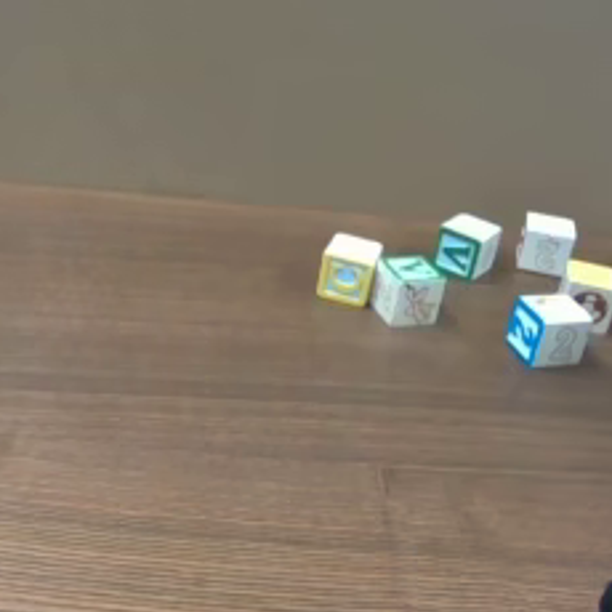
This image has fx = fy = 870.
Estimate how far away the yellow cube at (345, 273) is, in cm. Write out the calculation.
Actual span ≈ 4.0 cm
Endpoints: (337, 302), (356, 239)
Span in the image = √((356 - 337)² + (302 - 239)²) = 66 px
Depth = focal length × actual span / span in the image = 870 × 4.0 / 66 = 52.7 cm
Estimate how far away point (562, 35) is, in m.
0.571
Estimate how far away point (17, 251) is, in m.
0.545
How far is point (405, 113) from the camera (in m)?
0.601
